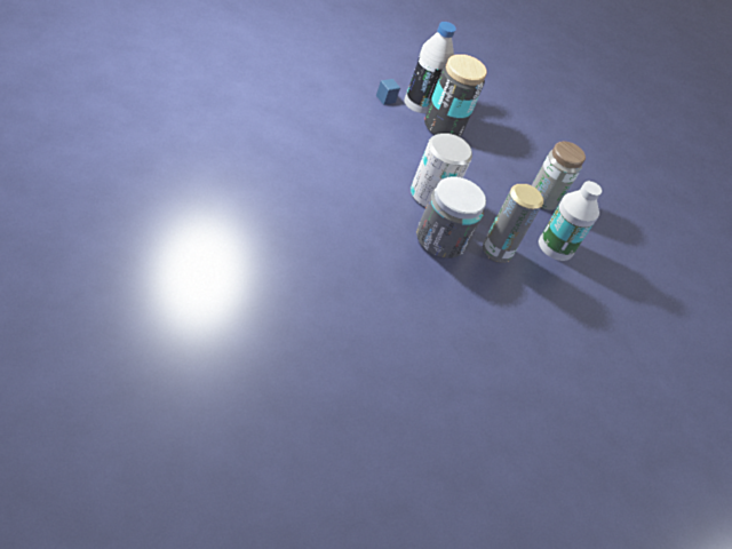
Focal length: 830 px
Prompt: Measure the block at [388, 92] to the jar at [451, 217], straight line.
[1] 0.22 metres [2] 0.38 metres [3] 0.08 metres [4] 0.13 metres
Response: 2

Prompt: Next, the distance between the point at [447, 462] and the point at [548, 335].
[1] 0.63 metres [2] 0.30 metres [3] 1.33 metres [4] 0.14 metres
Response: 2

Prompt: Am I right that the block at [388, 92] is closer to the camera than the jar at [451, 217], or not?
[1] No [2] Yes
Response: 1

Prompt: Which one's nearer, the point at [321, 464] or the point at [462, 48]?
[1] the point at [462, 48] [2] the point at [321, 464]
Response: 2

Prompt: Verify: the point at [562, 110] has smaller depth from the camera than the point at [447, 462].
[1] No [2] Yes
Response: 1

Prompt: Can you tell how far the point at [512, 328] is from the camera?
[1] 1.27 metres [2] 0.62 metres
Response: 1

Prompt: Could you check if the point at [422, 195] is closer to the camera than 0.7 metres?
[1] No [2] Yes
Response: 1

